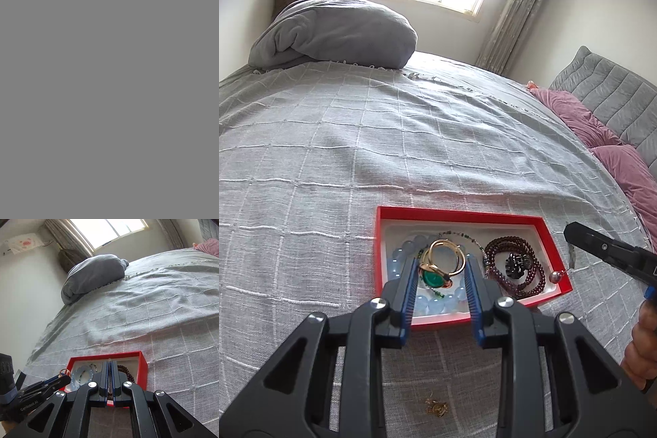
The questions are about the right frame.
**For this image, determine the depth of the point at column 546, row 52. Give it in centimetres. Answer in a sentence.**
From where the picture was taken, the point at column 546, row 52 is about 139.3 centimetres away.

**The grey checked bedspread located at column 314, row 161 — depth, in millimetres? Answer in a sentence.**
Relative to the camera, the grey checked bedspread located at column 314, row 161 sits at a depth of 231 millimetres.

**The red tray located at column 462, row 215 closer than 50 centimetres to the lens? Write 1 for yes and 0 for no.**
1

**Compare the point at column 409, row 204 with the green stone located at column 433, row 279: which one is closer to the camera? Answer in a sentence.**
Comparing the point at column 409, row 204 and the green stone located at column 433, row 279, the smaller distance from the camera belongs to the green stone located at column 433, row 279.

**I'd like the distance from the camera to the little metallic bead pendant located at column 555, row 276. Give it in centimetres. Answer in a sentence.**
The depth of the little metallic bead pendant located at column 555, row 276 is 18.1 centimetres.

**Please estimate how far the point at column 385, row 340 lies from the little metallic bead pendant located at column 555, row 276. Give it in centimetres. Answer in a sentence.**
Measured in 3D, the distance from the point at column 385, row 340 to the little metallic bead pendant located at column 555, row 276 is 18.0 centimetres.

